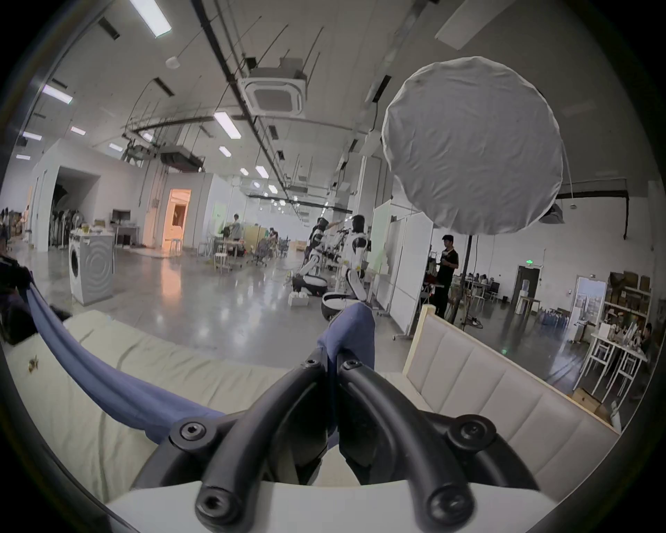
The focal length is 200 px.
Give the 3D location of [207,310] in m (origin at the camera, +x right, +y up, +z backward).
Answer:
(-1.721, -0.594, -2.299)

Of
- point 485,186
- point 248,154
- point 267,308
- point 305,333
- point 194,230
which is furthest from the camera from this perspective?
point 248,154

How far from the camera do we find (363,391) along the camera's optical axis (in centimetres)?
6.7

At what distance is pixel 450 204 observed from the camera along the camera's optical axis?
793 millimetres

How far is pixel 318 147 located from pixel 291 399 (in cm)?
746.9

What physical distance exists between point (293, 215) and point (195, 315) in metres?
5.098

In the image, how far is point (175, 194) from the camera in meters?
5.172

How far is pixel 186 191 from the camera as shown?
5260 mm

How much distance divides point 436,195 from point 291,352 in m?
1.842

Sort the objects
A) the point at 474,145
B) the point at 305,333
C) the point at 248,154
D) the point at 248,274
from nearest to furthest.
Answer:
the point at 474,145
the point at 305,333
the point at 248,274
the point at 248,154

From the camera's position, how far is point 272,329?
2266 mm

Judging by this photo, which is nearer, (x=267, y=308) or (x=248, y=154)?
(x=267, y=308)

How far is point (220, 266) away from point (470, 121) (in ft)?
17.634

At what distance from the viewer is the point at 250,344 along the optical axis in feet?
5.961

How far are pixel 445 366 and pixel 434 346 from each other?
114 mm

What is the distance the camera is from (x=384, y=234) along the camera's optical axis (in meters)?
3.731

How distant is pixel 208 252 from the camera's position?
224.81 inches

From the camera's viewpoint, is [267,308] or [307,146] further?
[307,146]

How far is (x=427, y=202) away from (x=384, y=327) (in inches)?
96.92

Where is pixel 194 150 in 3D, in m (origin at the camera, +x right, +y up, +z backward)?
(-4.813, 4.046, -4.941)

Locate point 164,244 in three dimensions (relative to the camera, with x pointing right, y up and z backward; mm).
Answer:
(-5764, 756, -5110)

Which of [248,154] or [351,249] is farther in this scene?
[248,154]

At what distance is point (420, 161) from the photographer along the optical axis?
75.2cm
